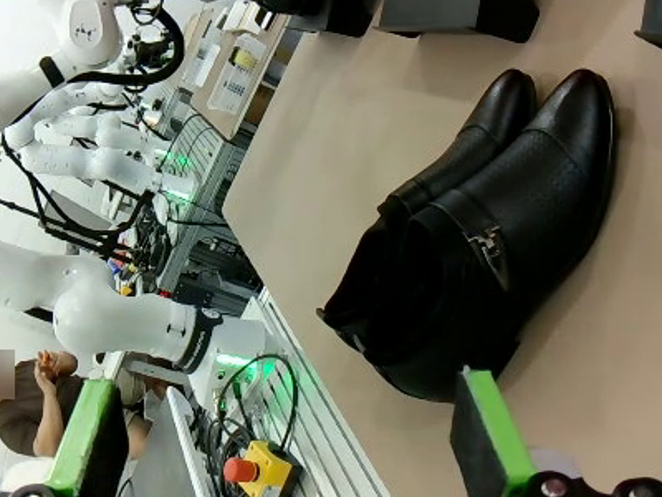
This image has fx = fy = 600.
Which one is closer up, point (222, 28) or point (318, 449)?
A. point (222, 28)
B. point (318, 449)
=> B. point (318, 449)
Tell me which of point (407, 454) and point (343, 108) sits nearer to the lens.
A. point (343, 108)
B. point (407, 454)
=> B. point (407, 454)
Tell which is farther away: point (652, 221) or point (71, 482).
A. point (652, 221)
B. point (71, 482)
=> A. point (652, 221)
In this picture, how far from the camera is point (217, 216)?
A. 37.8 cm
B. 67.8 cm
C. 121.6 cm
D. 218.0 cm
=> D. 218.0 cm
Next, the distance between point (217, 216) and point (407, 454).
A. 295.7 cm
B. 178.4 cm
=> B. 178.4 cm
